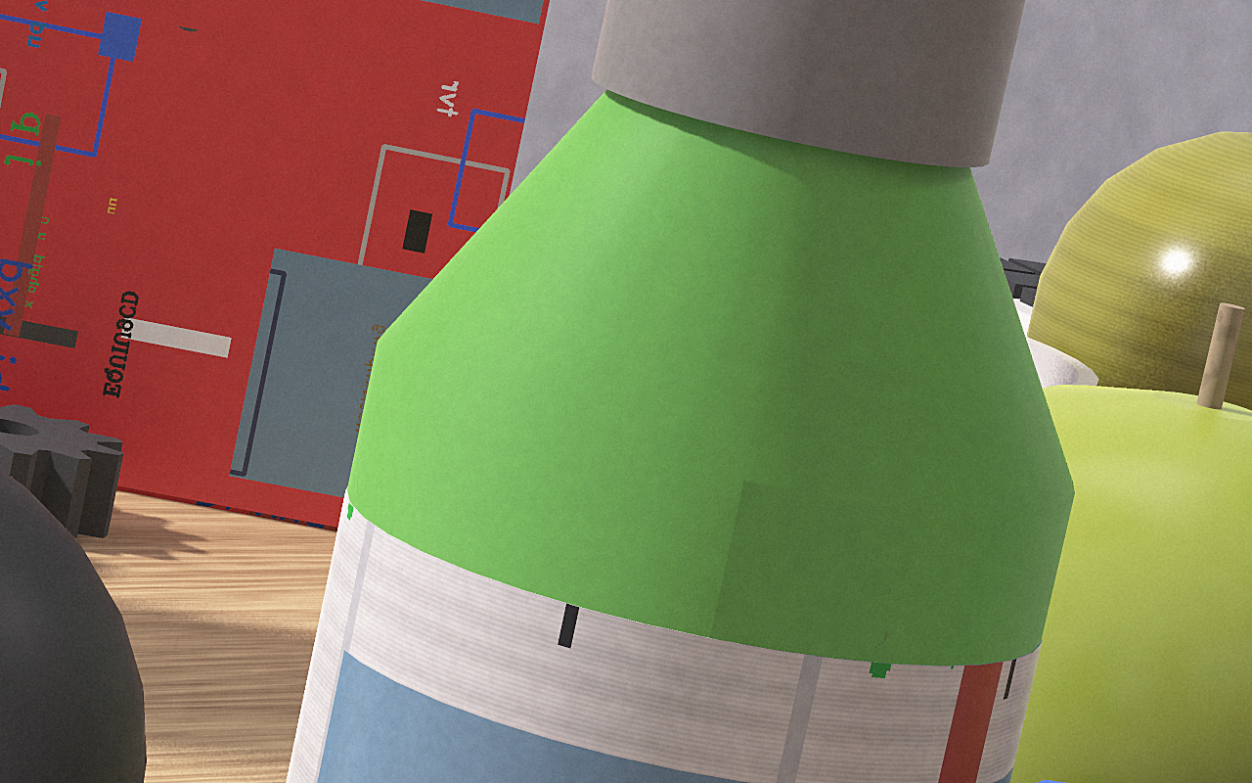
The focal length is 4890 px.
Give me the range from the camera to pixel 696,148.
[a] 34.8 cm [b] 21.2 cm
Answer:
[a] 34.8 cm
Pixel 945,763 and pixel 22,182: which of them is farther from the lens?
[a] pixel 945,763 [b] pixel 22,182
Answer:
[b] pixel 22,182
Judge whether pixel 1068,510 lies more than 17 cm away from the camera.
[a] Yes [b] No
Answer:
[a] Yes
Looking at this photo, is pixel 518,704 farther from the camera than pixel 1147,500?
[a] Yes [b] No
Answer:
[b] No
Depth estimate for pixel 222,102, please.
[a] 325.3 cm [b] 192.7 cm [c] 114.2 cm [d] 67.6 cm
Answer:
[d] 67.6 cm
